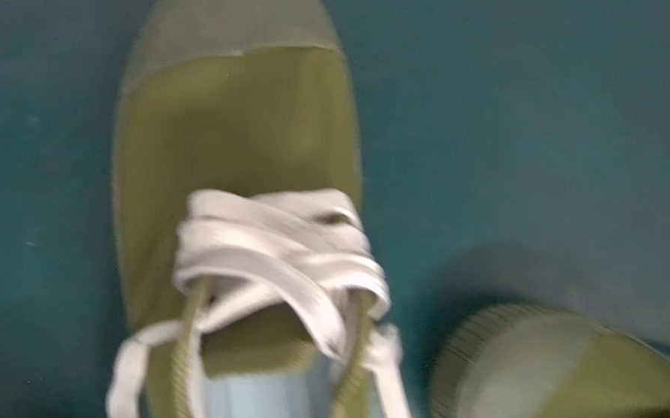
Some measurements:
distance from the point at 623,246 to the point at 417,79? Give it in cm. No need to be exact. Approximately 15 centimetres.
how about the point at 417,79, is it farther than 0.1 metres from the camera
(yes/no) Yes.
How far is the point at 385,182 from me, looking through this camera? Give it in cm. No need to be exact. Depth: 25 centimetres.
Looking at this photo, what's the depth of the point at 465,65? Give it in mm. Estimated at 263 millimetres.
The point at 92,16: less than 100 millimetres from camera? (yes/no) No.
